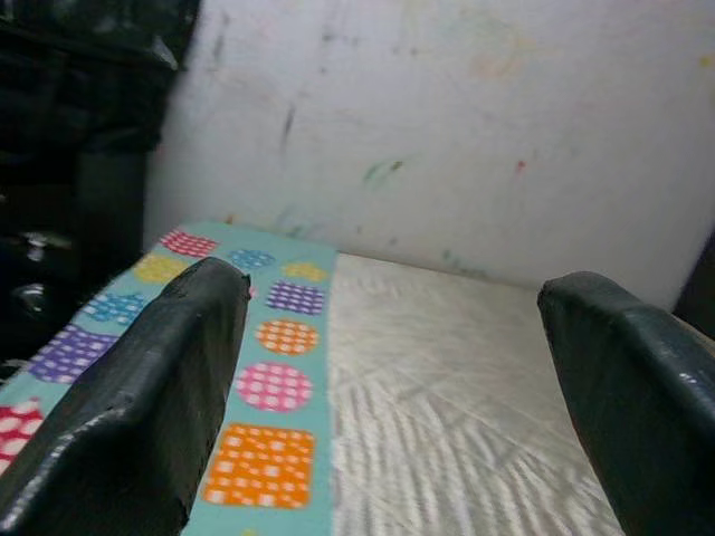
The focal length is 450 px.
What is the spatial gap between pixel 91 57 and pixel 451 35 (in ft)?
2.838

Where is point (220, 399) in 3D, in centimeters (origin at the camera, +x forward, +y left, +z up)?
(8.6, 2.6, -2.6)

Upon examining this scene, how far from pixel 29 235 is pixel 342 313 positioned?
0.702 meters

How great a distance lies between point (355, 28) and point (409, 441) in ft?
3.383

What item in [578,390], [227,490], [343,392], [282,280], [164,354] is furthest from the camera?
[282,280]

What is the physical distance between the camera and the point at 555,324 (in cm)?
9.7

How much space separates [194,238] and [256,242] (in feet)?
0.532

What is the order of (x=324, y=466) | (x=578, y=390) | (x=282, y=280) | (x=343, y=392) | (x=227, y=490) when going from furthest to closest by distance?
(x=282, y=280) > (x=343, y=392) > (x=324, y=466) > (x=227, y=490) > (x=578, y=390)

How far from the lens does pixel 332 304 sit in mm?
1050

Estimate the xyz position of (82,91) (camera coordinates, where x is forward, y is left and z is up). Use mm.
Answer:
(886, 533, 331)

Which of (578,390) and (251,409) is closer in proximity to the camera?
(578,390)

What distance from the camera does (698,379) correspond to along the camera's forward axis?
60 millimetres

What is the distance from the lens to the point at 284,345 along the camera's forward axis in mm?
851

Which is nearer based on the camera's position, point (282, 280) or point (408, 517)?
point (408, 517)

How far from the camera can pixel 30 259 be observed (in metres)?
1.025

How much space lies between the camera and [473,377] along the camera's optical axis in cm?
89.3

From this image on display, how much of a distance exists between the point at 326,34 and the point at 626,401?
1.304 metres

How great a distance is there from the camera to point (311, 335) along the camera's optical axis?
90.6 centimetres

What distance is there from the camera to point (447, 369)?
0.904m

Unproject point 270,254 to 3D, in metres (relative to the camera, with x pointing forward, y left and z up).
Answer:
(1.229, 0.232, 0.022)

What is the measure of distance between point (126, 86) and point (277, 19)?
0.463m

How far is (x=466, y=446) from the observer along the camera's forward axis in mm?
706

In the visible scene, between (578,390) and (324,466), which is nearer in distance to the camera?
(578,390)
